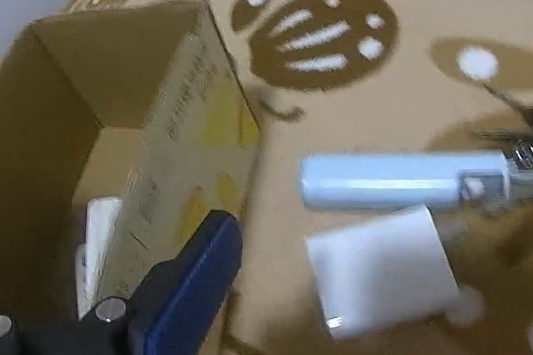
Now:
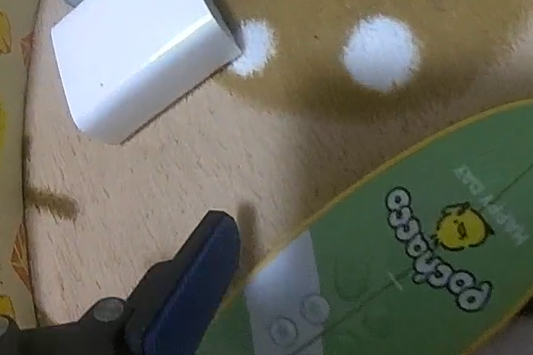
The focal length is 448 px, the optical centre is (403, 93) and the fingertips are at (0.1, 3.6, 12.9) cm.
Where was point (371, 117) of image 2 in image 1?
out of view
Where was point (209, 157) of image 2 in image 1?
out of view
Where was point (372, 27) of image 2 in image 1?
out of view
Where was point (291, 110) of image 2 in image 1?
out of view
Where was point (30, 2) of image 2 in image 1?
[247, 167]
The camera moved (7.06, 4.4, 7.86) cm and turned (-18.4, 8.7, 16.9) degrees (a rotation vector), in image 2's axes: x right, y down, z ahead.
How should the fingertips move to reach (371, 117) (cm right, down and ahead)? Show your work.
In image 1: out of view, so can't triangulate
Estimated depth ≈ 13.5 cm
Right of the camera = (x − centre x) × depth / focal length = (371 − 403) × 13.5 / 448 = -1.0 cm
Down from the camera = (y − centre y) × depth / focal length = (117 − 93) × 13.5 / 448 = 0.7 cm
From the fingertips = (right, down, depth) − fingertips = (-1.0, 0.7, 13.5) − (0.1, 3.6, 12.9) = (-1.1, -2.9, 0.6) cm
Would the fingertips close on that exact spot? no
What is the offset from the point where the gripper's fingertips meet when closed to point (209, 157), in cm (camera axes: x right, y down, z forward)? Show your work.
In image 1: out of view, so can't triangulate
Estimated depth ≈ 13.6 cm
Right of the camera ≈ -6.3 cm
Down from the camera ≈ 2.1 cm
From the fingertips = (right, down, depth) − fingertips = (-6.3, 2.1, 13.6) − (0.1, 3.6, 12.9) = (-6.4, -1.5, 0.7) cm
Would the fingertips close on that exact spot? no
